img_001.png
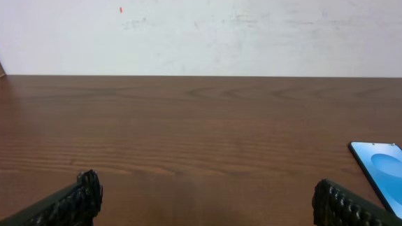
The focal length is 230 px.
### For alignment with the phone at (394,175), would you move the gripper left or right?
Right

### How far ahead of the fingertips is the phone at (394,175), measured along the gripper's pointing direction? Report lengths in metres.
Roughly 0.169 m

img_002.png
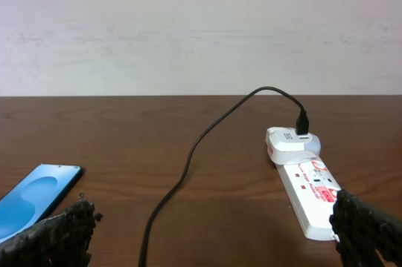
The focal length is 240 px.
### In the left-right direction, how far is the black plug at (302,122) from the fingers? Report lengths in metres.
0.132 m to the right

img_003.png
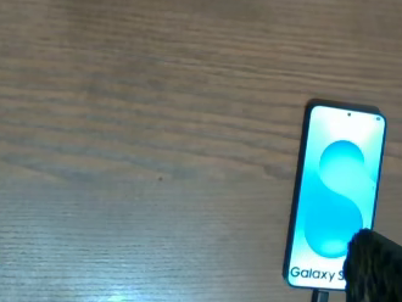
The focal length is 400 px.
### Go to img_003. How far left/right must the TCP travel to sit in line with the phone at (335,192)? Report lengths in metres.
0.145 m to the right

